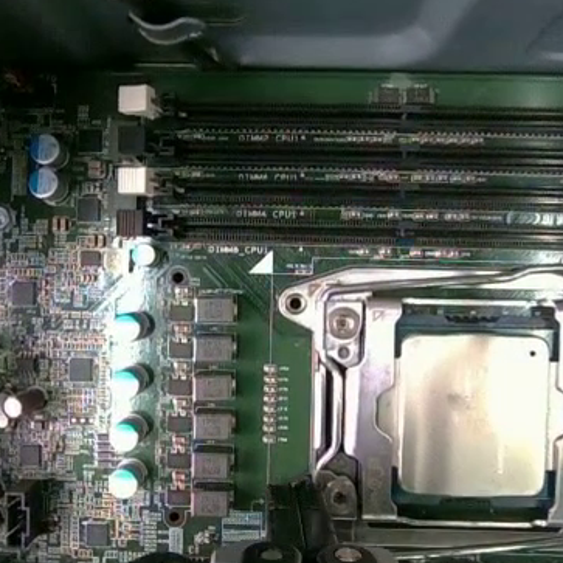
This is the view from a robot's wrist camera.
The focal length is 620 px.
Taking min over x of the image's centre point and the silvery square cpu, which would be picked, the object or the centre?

the centre

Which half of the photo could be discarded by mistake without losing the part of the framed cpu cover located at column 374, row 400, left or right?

left

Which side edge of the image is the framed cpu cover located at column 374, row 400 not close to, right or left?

left

